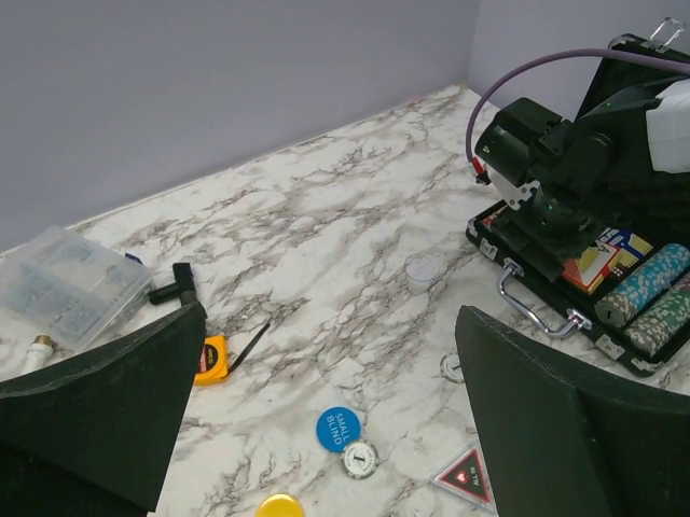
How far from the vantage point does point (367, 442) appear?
1.519 ft

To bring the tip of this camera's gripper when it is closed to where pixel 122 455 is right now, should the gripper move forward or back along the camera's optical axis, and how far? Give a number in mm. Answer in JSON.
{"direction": "back", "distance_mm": 52}

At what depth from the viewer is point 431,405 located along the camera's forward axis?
0.49 m

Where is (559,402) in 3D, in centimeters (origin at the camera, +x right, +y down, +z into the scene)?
(3.9, 2.6, 7.8)

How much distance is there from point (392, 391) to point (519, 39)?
0.69 metres

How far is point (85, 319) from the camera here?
53.7 centimetres

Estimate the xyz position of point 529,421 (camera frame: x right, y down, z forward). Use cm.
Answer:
(3.9, 3.4, 9.1)

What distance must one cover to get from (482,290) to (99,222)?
61.8 centimetres

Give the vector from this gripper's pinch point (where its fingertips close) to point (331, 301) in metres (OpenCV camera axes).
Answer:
(-0.016, 0.033, 0.437)

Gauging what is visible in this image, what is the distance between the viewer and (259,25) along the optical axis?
2.073ft

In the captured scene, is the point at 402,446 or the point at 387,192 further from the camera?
the point at 387,192

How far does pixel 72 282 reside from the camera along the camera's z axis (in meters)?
0.57

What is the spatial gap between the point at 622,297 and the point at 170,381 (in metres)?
0.56

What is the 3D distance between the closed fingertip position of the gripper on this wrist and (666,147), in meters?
0.30

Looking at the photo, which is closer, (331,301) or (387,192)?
(331,301)

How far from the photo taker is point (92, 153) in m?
0.64

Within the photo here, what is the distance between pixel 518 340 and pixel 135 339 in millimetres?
98

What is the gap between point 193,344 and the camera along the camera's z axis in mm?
141

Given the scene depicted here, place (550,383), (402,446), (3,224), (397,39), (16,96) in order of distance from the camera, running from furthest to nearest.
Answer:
(397,39), (3,224), (16,96), (402,446), (550,383)

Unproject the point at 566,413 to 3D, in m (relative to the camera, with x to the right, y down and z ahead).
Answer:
(0.040, 0.027, 0.076)

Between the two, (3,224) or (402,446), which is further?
(3,224)

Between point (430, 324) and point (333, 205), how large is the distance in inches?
10.44

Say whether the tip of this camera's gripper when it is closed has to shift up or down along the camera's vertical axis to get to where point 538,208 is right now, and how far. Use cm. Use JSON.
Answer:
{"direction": "up", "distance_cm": 7.6}

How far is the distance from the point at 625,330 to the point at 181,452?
540 millimetres

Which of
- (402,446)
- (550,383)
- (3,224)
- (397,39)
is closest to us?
(550,383)

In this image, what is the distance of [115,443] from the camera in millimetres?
94

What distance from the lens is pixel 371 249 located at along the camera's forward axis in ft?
2.11
